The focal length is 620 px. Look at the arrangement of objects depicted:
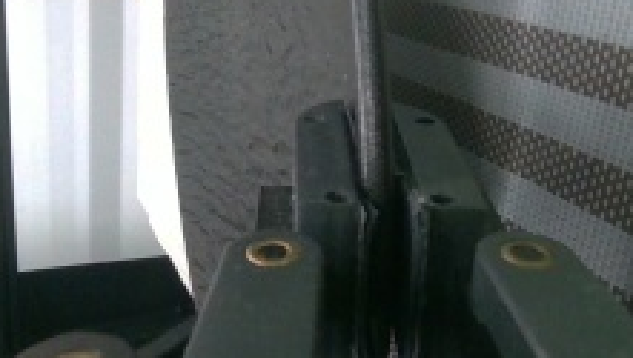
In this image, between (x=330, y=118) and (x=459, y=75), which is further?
(x=459, y=75)

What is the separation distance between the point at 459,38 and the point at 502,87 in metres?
0.02

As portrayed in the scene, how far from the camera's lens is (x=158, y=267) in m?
1.34

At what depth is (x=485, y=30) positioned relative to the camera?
14.9 centimetres

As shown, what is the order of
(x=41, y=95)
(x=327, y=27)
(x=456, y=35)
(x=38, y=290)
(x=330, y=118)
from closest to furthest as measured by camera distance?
(x=330, y=118) < (x=327, y=27) < (x=456, y=35) < (x=38, y=290) < (x=41, y=95)

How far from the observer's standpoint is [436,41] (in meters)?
0.17

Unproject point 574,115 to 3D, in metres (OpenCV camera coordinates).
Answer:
(0.054, -0.013, 0.131)

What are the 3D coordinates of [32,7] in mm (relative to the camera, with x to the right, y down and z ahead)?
(-609, -368, 1288)

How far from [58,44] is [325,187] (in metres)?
1.40

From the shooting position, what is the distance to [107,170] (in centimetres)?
146.5

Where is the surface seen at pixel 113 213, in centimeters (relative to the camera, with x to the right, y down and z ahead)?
(-49.3, 8.2, 150.7)

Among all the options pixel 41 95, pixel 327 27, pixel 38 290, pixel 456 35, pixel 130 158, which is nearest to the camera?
pixel 327 27

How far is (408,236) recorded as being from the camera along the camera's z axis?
8.2cm

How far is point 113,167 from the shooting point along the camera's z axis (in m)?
1.47

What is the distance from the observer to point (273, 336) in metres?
0.06

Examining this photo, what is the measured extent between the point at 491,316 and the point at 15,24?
1.42 meters

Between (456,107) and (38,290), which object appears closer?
(456,107)

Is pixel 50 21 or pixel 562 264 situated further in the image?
pixel 50 21

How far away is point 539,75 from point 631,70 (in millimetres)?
22

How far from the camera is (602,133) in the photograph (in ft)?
0.41

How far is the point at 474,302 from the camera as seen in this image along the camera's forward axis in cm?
7.6

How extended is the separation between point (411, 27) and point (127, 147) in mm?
1380
